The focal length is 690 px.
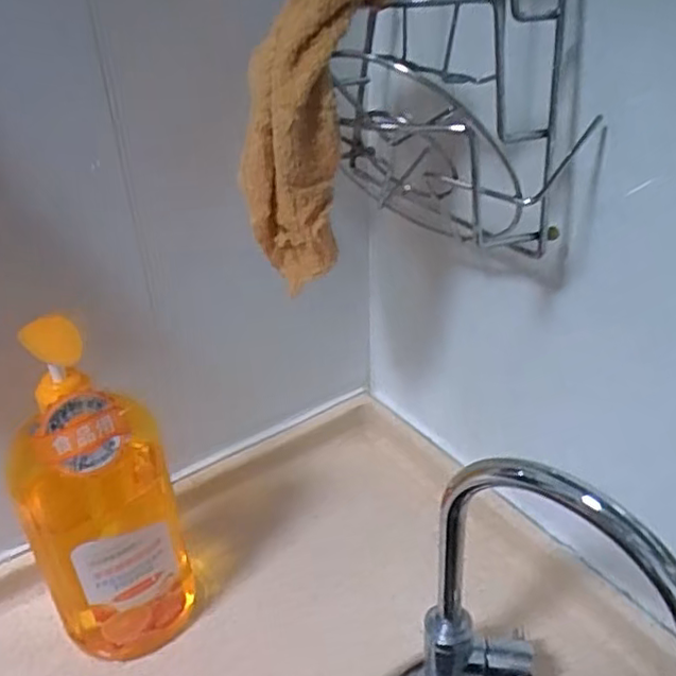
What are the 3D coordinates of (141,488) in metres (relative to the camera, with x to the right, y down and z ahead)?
(-0.140, 0.108, 0.485)

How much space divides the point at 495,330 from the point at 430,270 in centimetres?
7.7

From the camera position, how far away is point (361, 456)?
2.361 feet

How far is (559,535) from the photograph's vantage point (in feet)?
1.900

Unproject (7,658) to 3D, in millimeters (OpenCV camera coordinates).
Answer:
(-270, 263, 548)

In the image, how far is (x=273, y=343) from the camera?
61.9 centimetres

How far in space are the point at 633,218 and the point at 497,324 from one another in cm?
15.6

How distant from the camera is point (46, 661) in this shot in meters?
0.544

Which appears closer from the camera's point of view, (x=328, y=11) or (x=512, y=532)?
(x=328, y=11)

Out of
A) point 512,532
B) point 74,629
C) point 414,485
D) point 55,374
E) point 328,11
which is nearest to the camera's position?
point 328,11

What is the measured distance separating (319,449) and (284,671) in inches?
9.28

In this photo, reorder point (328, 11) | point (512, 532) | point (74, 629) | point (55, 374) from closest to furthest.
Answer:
point (328, 11) → point (55, 374) → point (74, 629) → point (512, 532)

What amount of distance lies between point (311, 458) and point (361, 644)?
204 mm

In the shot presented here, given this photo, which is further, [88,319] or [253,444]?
[253,444]

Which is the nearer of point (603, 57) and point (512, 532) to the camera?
point (603, 57)

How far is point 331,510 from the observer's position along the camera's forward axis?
0.674m

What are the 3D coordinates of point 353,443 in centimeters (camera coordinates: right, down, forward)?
(1.7, 11.2, 73.1)

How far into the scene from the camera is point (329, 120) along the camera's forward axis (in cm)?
42.3

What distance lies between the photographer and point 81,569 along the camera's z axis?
476mm

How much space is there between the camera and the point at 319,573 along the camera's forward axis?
2.030ft

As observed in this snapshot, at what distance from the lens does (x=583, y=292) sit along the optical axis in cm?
49.3

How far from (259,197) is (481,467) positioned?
0.229 metres

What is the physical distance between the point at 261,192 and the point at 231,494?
33.6cm
